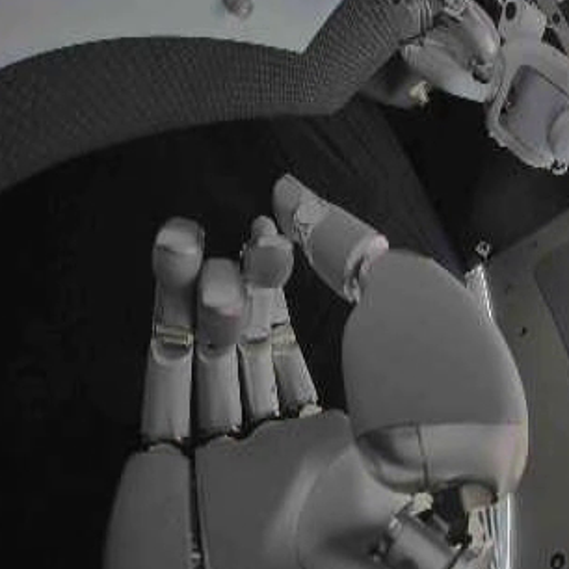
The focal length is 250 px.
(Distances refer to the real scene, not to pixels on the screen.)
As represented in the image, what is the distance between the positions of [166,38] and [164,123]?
0.308ft

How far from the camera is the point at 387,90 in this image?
1.115 m

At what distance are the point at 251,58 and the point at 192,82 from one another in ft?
0.248

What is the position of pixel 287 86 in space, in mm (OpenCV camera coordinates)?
(-3, -252, 349)

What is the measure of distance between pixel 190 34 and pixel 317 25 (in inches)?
6.89

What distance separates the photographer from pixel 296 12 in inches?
8.09

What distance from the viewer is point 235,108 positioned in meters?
0.309

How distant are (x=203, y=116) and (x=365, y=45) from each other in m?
0.340

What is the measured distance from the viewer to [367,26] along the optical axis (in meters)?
0.315

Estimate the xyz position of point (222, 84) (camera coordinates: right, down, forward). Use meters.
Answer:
(-0.077, -0.181, 0.249)

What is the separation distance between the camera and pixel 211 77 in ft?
0.738

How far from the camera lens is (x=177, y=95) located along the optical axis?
0.215m

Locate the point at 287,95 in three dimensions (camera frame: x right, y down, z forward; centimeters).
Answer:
(-0.2, -25.6, 37.8)

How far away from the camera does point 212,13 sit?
0.505 feet

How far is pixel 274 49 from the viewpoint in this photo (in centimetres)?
24.9

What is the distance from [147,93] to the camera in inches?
7.25
